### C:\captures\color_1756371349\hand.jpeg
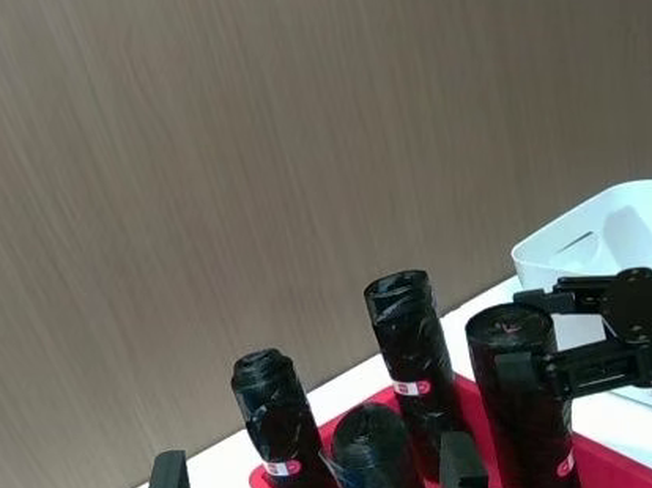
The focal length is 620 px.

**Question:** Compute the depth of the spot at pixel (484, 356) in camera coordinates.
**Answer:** 34.3 cm

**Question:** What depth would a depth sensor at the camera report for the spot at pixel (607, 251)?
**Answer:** 62.4 cm

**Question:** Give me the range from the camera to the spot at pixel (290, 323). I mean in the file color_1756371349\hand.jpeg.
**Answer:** 62.4 cm

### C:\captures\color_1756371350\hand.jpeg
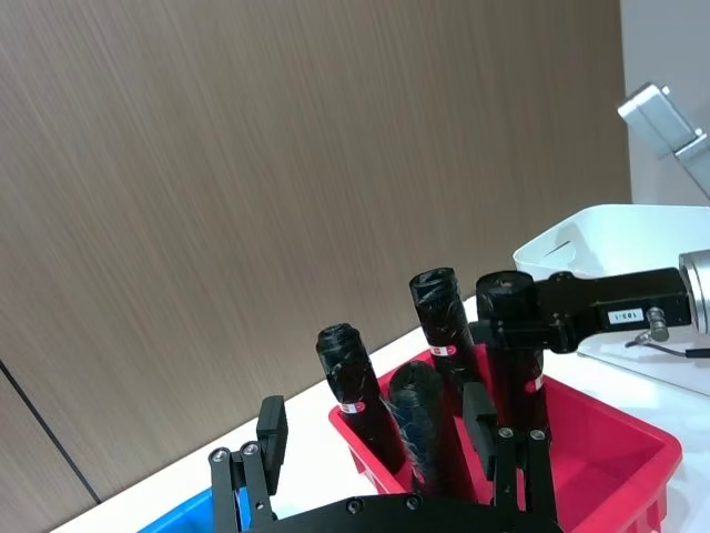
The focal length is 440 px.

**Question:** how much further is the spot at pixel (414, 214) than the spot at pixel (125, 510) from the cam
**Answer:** 14.0 cm

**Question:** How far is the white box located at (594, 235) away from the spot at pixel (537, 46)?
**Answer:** 31.2 cm

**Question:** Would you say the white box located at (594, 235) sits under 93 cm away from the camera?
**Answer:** yes

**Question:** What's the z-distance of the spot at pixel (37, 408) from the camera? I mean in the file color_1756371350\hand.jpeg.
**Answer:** 47.2 cm

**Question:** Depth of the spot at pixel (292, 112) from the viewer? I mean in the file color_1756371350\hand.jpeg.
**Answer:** 53.5 cm

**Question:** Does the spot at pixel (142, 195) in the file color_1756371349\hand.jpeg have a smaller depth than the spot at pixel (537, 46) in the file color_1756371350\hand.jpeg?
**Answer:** yes

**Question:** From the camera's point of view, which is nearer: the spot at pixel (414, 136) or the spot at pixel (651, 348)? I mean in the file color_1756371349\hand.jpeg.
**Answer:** the spot at pixel (651, 348)

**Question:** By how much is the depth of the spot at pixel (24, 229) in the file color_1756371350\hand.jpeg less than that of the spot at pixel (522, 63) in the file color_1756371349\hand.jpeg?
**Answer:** 27.3 cm

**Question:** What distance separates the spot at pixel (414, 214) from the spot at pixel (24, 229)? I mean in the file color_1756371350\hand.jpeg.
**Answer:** 46.7 cm

